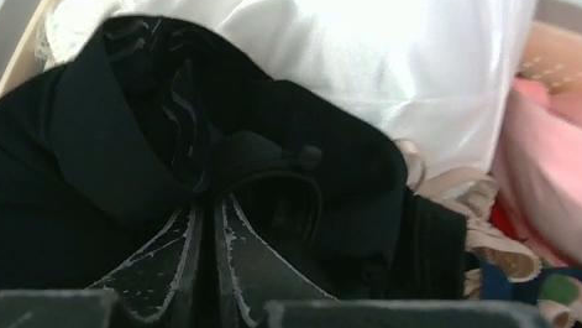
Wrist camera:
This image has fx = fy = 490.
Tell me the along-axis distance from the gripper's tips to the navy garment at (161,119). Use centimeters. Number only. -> 2.0
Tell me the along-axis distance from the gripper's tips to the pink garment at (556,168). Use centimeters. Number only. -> 2.9
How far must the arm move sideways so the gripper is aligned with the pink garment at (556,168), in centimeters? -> right 13.4
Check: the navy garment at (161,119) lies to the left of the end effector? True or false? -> True
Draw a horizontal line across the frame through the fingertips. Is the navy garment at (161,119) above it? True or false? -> True
